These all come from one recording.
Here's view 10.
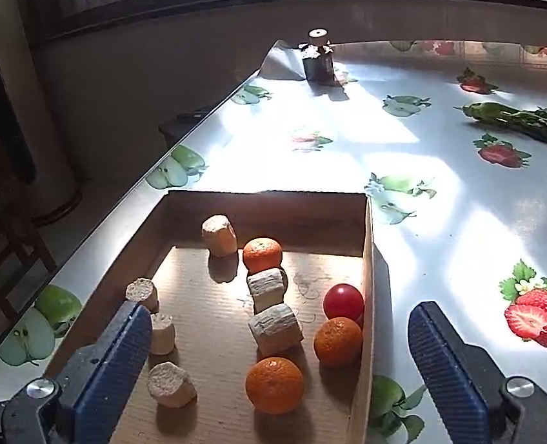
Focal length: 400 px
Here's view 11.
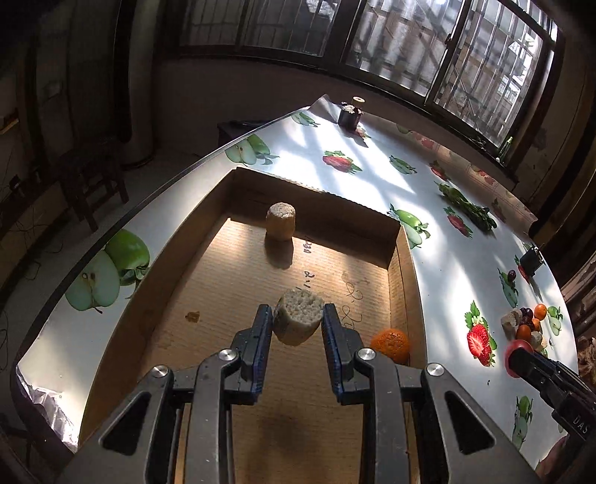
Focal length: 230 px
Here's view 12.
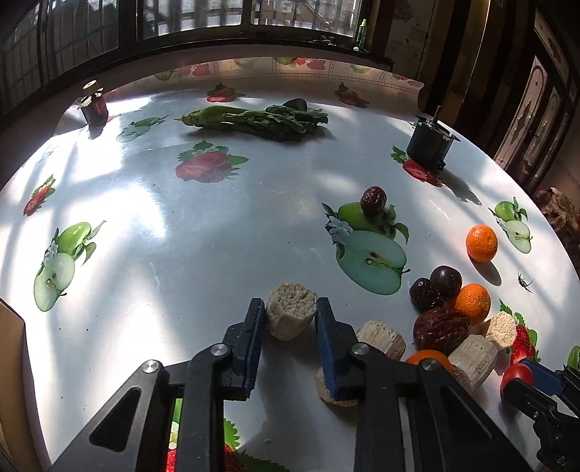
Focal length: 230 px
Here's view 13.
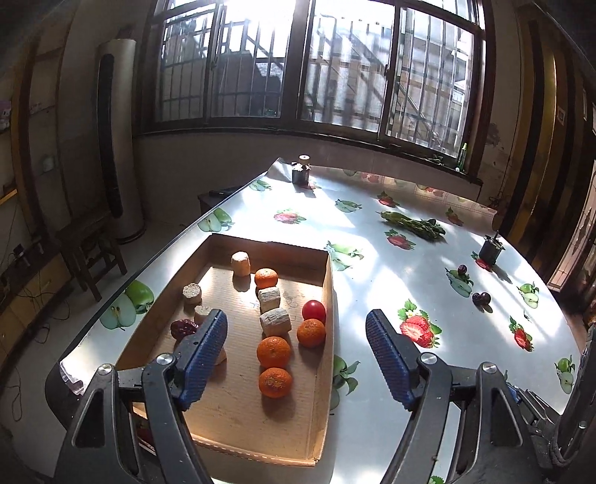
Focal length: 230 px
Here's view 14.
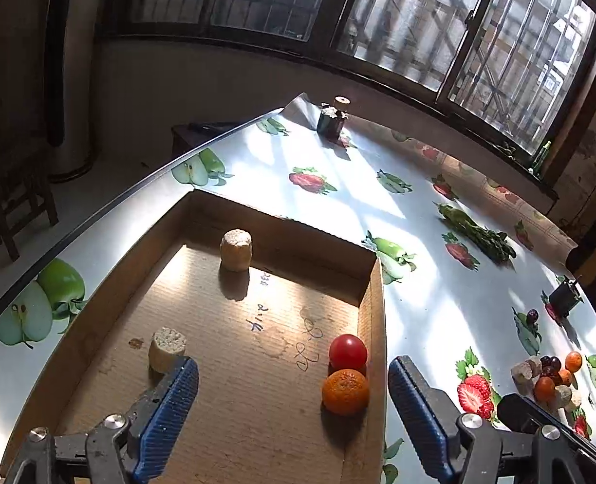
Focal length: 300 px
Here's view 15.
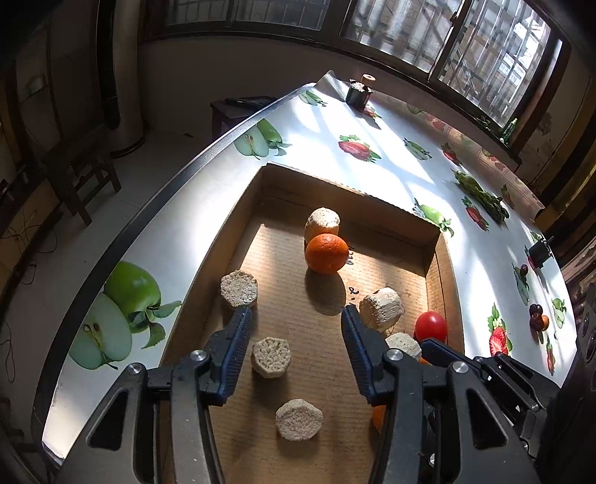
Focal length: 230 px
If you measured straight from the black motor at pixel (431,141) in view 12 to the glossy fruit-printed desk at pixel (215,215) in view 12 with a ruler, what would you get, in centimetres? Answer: About 27.5 cm apart.
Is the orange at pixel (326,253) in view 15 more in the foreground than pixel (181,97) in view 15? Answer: Yep.
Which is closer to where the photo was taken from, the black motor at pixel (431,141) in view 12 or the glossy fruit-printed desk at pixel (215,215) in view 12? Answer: I'd say the glossy fruit-printed desk.
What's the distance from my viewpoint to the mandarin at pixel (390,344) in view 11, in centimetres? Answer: 15.2 cm or so.
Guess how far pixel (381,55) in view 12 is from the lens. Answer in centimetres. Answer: Estimated at 86.7 cm.
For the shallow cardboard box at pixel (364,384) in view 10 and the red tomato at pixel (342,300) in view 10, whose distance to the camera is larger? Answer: It's the red tomato.
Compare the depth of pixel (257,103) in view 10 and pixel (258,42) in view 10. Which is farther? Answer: Farther: pixel (258,42) in view 10
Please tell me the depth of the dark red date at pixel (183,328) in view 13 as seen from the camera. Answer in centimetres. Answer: Approximately 21.8 cm.
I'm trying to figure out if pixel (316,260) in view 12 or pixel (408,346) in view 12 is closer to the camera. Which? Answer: Pixel (408,346) in view 12, by the look of it.
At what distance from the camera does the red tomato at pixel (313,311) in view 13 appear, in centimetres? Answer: The red tomato at pixel (313,311) in view 13 sits about 26.8 cm away.
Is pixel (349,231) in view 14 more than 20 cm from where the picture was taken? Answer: Yep.
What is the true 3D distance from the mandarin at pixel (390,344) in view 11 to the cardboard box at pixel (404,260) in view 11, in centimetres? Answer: roughly 10.0 cm
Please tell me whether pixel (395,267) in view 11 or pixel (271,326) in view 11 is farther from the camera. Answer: That's pixel (395,267) in view 11.
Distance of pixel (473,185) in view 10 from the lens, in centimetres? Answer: About 38.8 cm from the camera.
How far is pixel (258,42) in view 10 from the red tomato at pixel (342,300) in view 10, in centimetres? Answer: It comes to 131.1 cm.
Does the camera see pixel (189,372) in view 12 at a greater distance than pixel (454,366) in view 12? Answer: Nope.
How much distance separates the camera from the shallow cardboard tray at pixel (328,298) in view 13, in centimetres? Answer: The shallow cardboard tray at pixel (328,298) in view 13 sits about 28.9 cm away.
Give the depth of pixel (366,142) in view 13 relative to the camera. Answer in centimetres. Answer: The depth is 126.5 cm.
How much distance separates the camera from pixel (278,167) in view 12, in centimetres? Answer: 22.1 cm or so.
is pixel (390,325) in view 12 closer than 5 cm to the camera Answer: Nope.
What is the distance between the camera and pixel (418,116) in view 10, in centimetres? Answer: About 53.6 cm.
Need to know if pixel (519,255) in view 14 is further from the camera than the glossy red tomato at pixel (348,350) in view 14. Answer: Yep.
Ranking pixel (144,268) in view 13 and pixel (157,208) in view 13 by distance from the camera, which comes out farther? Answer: Pixel (157,208) in view 13, I'd say.
